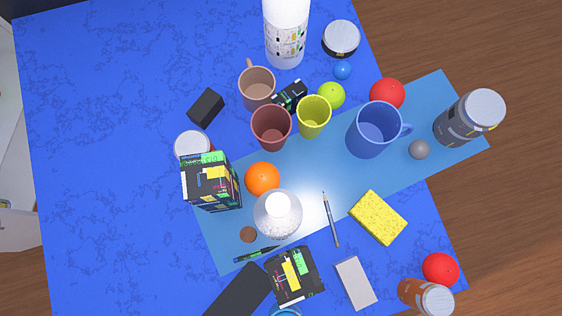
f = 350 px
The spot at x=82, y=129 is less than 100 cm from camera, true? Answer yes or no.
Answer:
Yes
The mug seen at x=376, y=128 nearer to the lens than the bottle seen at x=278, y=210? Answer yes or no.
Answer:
No
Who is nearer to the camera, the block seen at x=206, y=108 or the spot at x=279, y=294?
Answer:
The spot at x=279, y=294
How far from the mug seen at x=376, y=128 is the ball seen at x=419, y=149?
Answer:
10.0 cm
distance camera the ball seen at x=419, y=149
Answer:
70.6 cm
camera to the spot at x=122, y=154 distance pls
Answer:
74.6 cm
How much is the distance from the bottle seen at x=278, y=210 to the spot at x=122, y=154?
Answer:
47.4 cm
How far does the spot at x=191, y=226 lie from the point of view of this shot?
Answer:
71.1 cm
